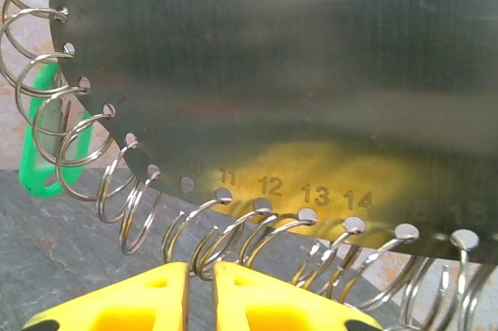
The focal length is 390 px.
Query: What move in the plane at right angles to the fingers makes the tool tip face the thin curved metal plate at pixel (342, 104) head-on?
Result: right by 1.5 inches and up by 1.3 inches
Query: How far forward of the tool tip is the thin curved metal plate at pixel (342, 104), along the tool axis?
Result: approx. 1.2 inches
